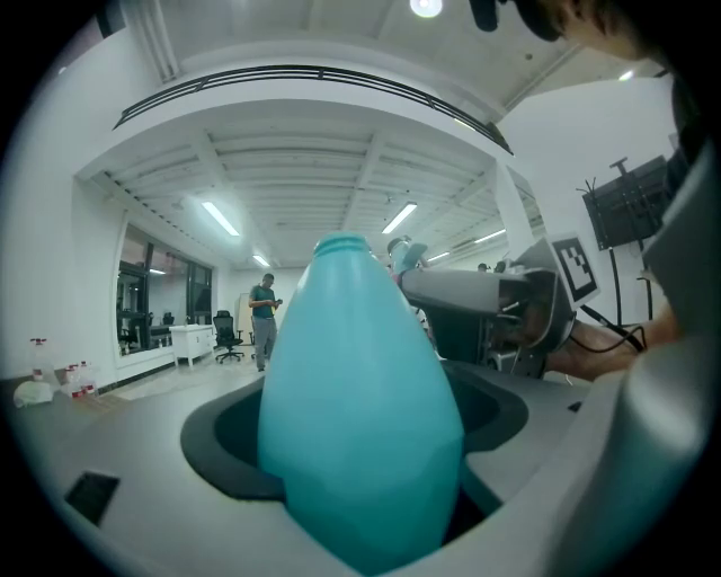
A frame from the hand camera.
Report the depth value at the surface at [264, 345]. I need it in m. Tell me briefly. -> Approximately 2.45 m.
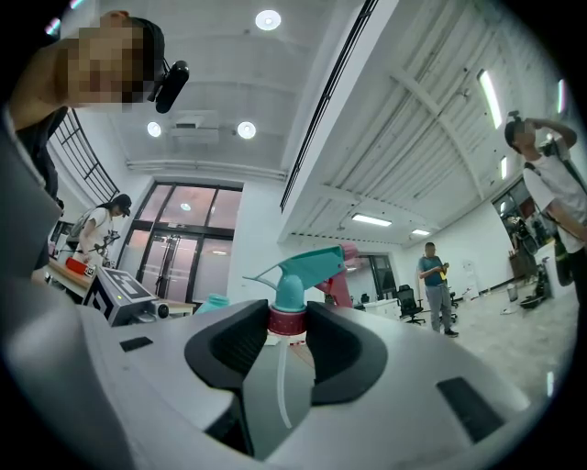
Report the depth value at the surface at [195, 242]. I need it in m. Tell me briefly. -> Approximately 3.05 m.
